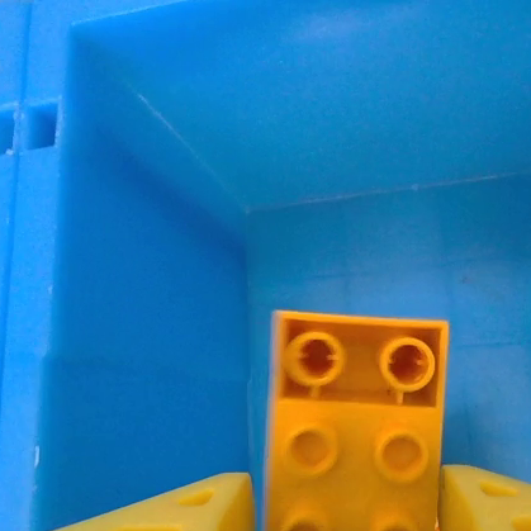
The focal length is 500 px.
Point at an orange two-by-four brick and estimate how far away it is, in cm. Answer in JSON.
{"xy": [359, 380], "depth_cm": 9.1}
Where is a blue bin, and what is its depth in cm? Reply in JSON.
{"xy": [513, 170], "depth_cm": 19.3}
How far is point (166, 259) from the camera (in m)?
0.148
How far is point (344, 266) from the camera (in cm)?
20.3
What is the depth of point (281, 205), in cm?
21.1
